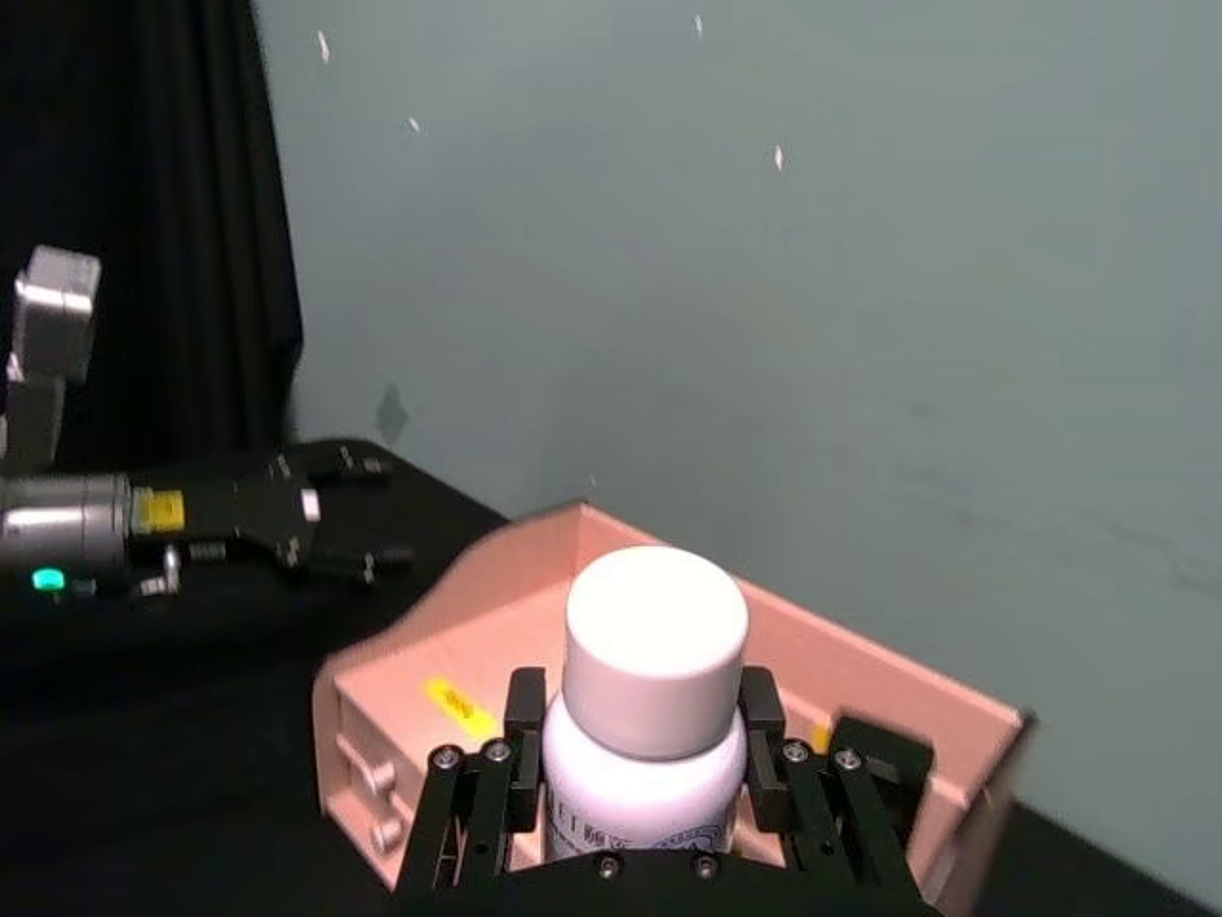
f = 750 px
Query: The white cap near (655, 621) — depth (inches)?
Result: 5.3 in, roughly.
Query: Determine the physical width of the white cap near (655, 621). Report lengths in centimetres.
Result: I'd put it at 3.1 cm.
